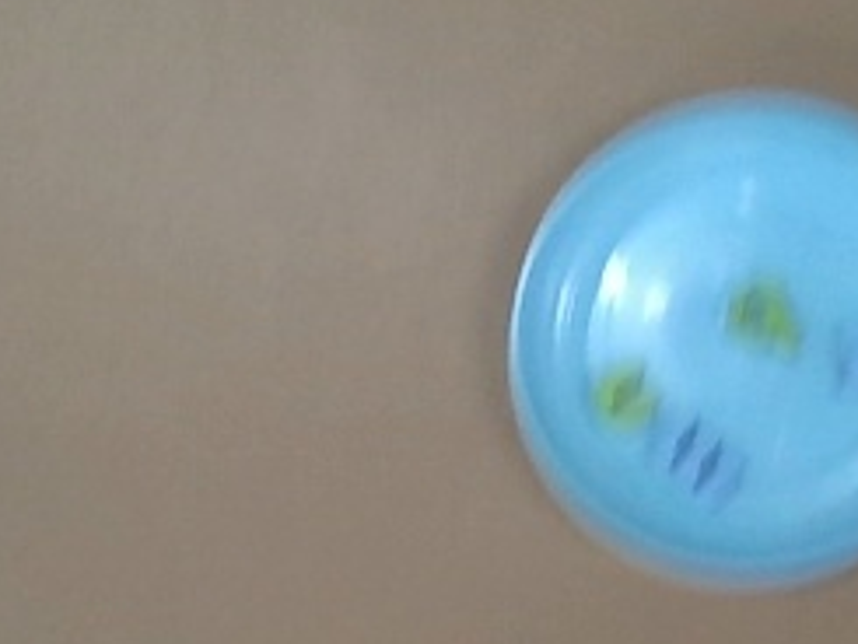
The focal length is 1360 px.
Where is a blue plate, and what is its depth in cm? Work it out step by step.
Position in the image: (754, 299)
Opposite edges: (751, 92), (751, 586)
Span in the image = 586 - 92 = 494 px
Actual span ≈ 20.8 cm
Distance from the camera = focal length * actual span / span in the image = 1360 * 20.8 / 494 = 57.3 cm
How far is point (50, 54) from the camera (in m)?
0.618
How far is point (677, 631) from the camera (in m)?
0.613
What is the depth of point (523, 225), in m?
0.602
